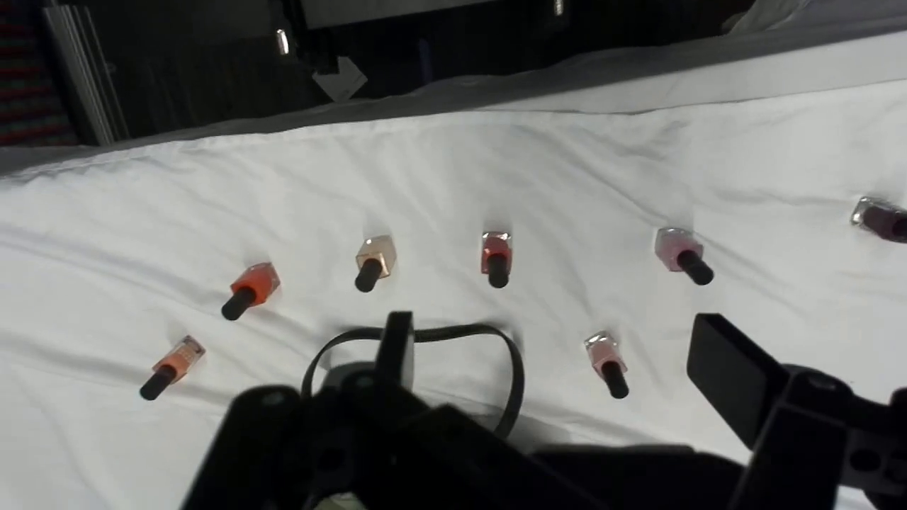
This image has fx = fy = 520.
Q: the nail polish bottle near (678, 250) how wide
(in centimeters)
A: 3.6 centimeters
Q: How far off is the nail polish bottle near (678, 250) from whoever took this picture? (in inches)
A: 18.2 inches
